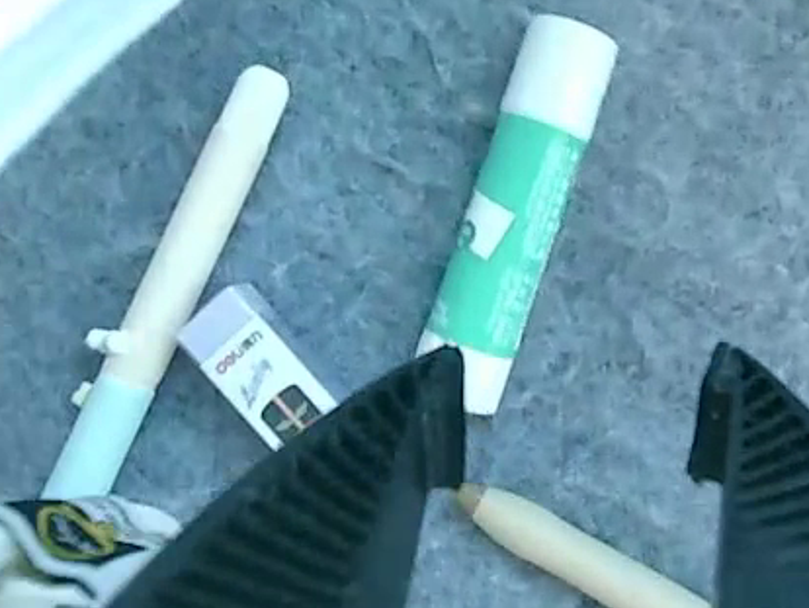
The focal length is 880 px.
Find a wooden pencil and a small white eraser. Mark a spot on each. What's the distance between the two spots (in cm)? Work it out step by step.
Wooden pencil: pixel (593, 564), depth ≈ 18.6 cm
Small white eraser: pixel (253, 366), depth ≈ 18.0 cm
Gap across the image ≈ 8.2 cm
Depth gap = 18.6 - 18.0 = 0.6 cm
Straight-line distance = √(gap across the image² + depth gap²) = √(8.2² + 0.6²) = 8.2 cm
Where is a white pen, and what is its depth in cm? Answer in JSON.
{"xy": [174, 262], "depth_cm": 18.6}
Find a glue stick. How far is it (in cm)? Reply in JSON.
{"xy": [514, 223], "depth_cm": 17.8}
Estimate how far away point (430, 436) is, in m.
0.12
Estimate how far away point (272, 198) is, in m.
0.20
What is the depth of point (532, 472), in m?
0.19
